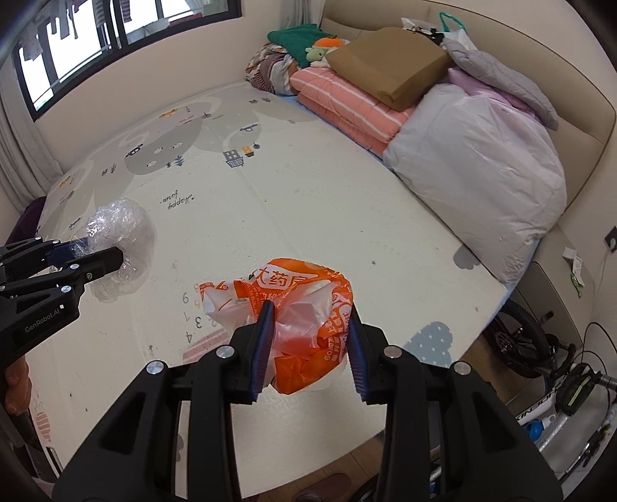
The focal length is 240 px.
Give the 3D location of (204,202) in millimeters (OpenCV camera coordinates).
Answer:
(-286, -125, 604)

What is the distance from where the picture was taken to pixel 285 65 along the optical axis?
2.961ft

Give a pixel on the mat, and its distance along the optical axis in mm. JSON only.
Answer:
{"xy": [309, 193], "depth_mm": 617}

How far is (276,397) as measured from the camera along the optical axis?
357 millimetres

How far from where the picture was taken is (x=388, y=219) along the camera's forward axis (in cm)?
57.0

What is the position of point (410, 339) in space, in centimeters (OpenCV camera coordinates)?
(19.9, 17.7, 40.7)

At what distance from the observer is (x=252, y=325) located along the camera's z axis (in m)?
0.099

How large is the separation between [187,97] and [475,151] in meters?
1.583

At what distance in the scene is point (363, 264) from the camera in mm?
502

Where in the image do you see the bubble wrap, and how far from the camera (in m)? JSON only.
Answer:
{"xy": [123, 239], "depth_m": 0.141}

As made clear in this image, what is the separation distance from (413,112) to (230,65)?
1270 millimetres

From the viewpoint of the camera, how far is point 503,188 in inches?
14.63

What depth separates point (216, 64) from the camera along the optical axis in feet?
3.563

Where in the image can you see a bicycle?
(540,359)

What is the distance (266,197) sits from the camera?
0.610m

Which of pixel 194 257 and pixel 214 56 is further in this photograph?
pixel 214 56

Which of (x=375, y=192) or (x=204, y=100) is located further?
(x=204, y=100)

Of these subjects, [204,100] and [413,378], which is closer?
[413,378]

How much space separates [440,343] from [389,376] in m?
0.431

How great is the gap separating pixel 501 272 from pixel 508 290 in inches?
3.34
